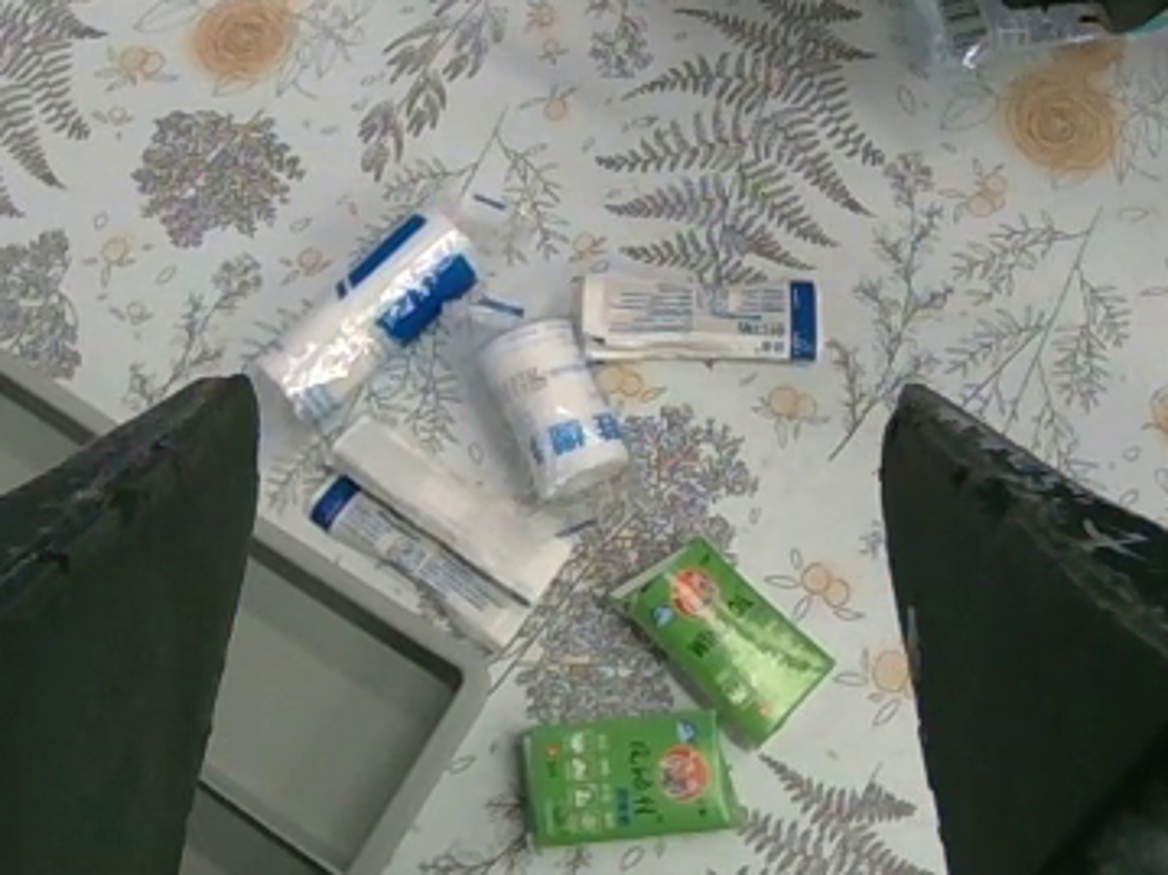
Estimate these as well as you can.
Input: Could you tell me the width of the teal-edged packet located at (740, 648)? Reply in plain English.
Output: 3.3 centimeters, roughly.
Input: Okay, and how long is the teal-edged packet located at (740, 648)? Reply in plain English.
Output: 5.9 centimeters or so.
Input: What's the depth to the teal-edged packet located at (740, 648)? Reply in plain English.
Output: 42.9 centimeters or so.
